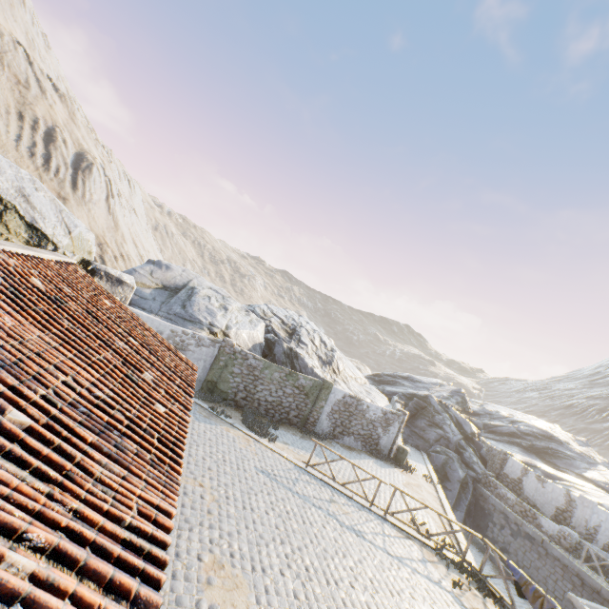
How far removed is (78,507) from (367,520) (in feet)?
37.8

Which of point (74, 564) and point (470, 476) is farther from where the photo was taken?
point (470, 476)

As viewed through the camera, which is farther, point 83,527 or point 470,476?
point 470,476

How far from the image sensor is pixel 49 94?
3753 cm

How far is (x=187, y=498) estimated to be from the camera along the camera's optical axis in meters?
8.16

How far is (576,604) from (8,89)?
191 feet

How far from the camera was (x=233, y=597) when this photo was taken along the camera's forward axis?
6.02 meters

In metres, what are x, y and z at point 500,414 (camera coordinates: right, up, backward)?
(22.99, -12.86, -35.62)

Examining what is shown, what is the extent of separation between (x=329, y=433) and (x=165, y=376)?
46.9ft

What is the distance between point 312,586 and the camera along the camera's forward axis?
23.4ft

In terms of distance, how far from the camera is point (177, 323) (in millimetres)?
16344

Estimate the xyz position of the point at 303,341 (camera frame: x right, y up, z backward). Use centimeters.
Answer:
(-12, -312, -2595)

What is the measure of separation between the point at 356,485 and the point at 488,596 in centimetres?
540

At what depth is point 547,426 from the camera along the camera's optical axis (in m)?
34.7

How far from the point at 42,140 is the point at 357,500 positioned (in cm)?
4373

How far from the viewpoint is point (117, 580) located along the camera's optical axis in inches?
83.7

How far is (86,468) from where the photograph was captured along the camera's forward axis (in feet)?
9.00

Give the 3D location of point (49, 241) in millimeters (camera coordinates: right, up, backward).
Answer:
(-10175, 2529, -12172)

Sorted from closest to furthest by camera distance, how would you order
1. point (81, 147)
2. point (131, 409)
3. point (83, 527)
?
point (83, 527) → point (131, 409) → point (81, 147)

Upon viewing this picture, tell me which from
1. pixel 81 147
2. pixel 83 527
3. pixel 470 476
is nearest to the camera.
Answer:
pixel 83 527

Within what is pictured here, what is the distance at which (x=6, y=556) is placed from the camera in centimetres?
178

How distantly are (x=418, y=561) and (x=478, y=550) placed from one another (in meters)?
15.4

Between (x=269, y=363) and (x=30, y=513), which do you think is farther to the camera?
(x=269, y=363)
